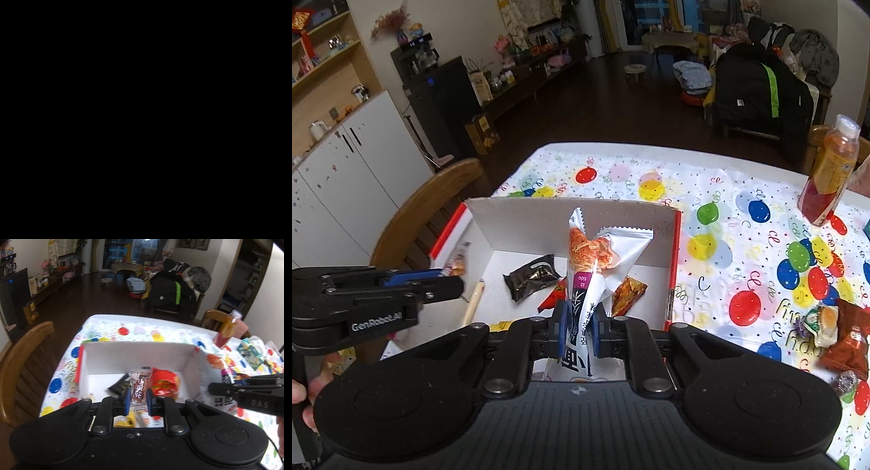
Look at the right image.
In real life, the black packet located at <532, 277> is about 6.6 centimeters long.
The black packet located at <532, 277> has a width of 3.8 centimeters.
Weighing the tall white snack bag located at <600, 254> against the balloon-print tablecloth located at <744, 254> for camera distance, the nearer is the tall white snack bag.
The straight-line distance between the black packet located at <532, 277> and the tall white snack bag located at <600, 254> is 21.4 centimeters.
